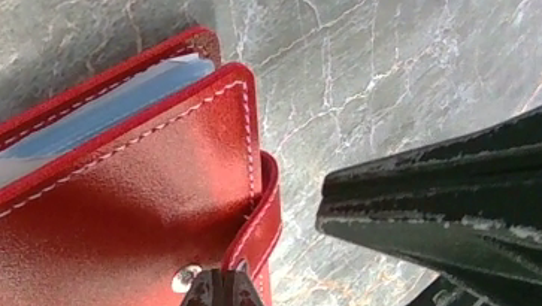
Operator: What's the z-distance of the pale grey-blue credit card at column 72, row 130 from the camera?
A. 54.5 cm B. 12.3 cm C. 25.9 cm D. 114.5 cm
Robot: B.
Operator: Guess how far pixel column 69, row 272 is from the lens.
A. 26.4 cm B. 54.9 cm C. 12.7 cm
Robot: C.
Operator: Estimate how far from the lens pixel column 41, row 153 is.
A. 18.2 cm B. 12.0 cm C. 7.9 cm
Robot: B.
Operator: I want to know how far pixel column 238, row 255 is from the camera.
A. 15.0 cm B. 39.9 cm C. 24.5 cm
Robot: A.
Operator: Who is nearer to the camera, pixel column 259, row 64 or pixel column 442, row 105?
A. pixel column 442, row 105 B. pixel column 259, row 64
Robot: B.
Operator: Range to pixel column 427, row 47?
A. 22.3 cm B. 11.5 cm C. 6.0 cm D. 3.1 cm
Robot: A.
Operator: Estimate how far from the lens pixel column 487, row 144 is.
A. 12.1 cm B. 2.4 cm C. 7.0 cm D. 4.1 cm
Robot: A.
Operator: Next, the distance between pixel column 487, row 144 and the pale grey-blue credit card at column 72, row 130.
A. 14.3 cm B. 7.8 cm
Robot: B.
